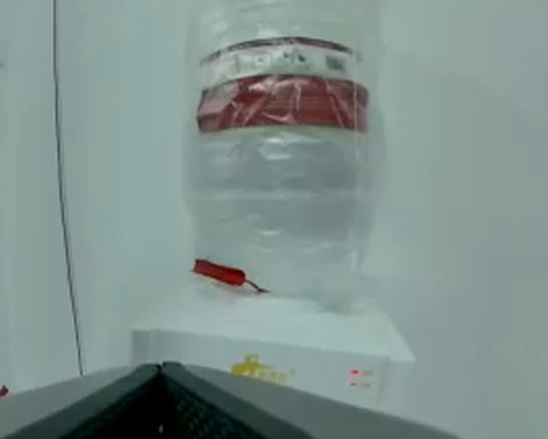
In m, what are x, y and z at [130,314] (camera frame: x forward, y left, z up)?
(0.621, 0.305, -0.217)

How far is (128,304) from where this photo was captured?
0.62m

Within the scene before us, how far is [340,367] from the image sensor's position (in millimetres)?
307

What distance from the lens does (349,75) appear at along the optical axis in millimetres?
361

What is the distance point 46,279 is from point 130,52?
624 millimetres

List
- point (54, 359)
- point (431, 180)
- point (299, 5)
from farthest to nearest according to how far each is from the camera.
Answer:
point (54, 359), point (431, 180), point (299, 5)

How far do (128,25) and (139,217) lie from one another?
1.538 feet

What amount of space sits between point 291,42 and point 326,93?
7.0 centimetres

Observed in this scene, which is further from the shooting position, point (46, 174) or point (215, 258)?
point (46, 174)

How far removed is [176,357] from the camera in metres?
0.32

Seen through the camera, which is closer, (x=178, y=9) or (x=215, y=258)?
(x=215, y=258)

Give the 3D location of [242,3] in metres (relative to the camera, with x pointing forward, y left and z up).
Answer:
(0.336, 0.022, 0.262)

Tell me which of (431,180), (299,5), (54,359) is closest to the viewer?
(299,5)

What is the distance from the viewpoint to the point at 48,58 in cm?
62.8

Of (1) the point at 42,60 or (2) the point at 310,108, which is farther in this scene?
(1) the point at 42,60

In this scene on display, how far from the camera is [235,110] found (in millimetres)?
341

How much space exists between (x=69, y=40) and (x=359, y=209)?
808mm

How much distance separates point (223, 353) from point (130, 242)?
40.6 centimetres

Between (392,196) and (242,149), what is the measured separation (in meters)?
0.34

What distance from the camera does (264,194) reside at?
348 millimetres

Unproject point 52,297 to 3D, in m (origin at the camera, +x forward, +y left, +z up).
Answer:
(0.651, 0.556, -0.217)

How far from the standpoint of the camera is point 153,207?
61.0 cm

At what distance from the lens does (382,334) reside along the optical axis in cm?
35.5
